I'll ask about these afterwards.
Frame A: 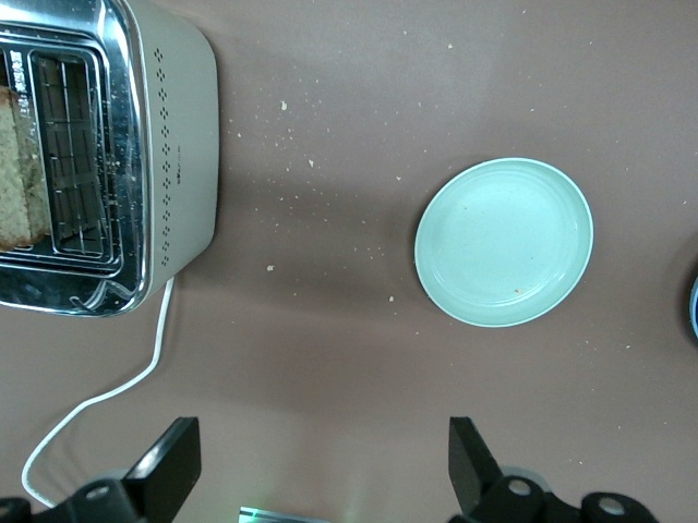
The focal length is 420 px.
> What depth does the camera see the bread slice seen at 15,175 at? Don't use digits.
Twenty-eight centimetres
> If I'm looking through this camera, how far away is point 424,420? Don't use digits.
Fifty-eight centimetres
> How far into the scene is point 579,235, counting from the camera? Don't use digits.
Forty-seven centimetres
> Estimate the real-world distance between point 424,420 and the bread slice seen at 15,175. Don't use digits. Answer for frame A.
Fifty-two centimetres
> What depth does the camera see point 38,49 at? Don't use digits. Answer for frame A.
Twenty-seven centimetres
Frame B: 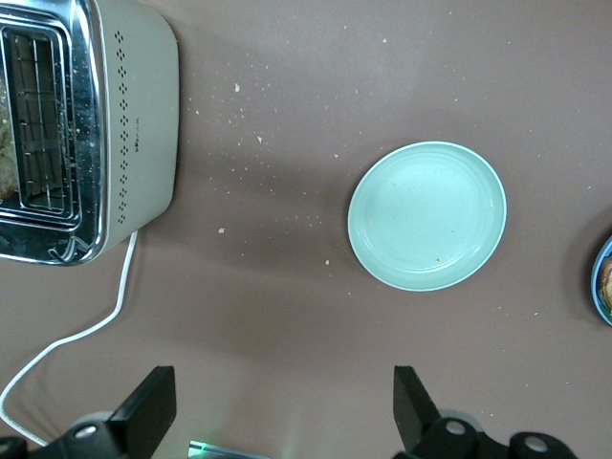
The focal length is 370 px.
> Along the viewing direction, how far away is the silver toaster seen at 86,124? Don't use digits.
Twenty-nine centimetres
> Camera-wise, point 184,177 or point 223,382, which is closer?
Point 184,177
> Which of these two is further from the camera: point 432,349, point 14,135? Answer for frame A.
Point 432,349
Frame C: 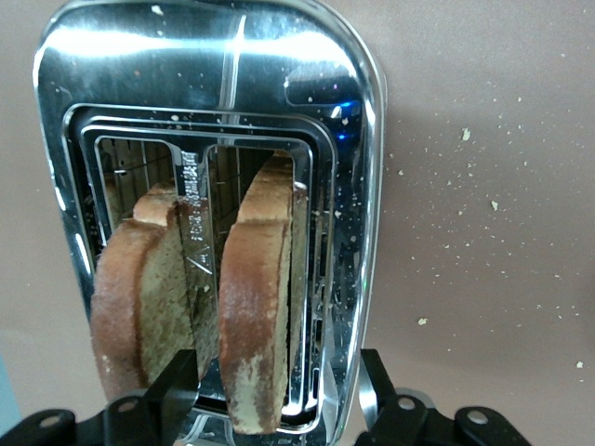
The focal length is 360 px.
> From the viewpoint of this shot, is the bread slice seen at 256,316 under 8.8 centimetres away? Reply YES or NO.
NO
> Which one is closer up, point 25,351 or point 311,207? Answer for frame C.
Point 311,207
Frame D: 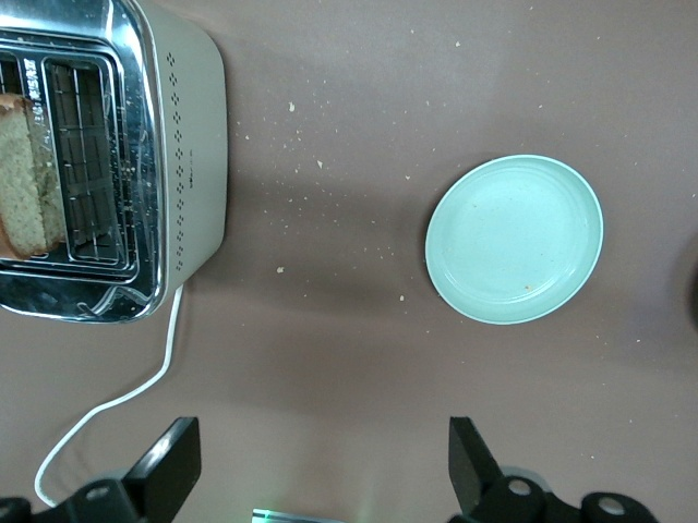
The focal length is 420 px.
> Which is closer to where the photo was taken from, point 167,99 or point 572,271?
Point 167,99
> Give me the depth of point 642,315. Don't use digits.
Fifty-three centimetres
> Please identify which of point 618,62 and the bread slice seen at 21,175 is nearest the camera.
The bread slice seen at 21,175
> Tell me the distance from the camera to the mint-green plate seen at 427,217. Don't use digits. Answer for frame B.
Forty-nine centimetres
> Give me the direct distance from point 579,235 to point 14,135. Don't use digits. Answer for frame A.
Fifty-two centimetres
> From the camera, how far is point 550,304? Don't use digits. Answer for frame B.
Fifty-three centimetres
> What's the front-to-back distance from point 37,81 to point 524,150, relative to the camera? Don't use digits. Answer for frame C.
Thirteen centimetres
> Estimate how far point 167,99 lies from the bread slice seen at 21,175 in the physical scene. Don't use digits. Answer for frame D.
Eleven centimetres
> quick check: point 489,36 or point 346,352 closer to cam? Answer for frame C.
Point 346,352
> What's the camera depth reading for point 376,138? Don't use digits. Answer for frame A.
Forty-six centimetres
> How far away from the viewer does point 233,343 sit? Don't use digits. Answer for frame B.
Fifty-seven centimetres
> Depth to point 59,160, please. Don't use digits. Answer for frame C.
Sixteen centimetres
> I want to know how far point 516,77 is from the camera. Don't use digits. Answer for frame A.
Forty-three centimetres
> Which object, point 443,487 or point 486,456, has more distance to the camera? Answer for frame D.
Point 443,487
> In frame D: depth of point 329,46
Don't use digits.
Forty-three centimetres
